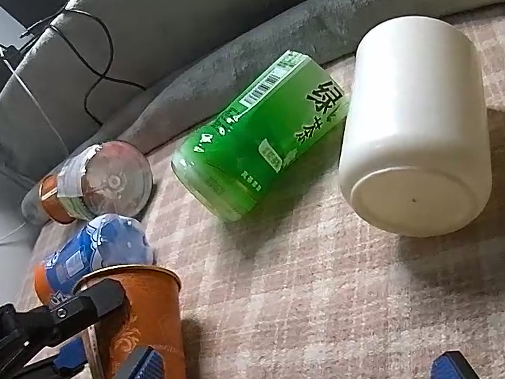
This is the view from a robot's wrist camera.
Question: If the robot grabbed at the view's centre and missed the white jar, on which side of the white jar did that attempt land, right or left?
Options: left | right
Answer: left

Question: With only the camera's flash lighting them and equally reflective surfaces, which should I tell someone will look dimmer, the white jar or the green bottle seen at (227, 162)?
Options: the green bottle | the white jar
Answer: the green bottle

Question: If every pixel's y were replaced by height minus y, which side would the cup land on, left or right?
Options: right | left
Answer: left

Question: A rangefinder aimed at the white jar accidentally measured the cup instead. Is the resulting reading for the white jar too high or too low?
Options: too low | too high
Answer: too high

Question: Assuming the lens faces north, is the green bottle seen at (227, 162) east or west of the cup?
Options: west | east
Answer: east

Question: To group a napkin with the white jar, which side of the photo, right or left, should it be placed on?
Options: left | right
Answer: right

